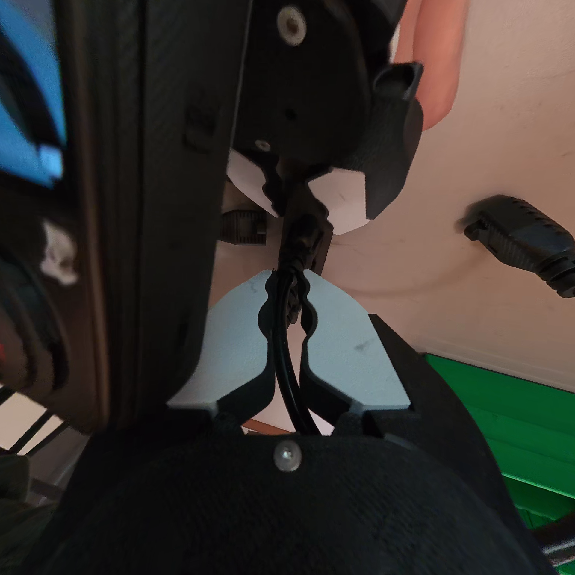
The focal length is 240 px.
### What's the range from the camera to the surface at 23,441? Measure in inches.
54.9 inches.

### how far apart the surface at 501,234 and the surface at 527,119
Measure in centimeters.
6.0 centimeters.

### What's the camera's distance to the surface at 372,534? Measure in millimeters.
40 millimeters.

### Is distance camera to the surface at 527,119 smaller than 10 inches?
Yes.

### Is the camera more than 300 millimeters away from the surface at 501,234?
No.

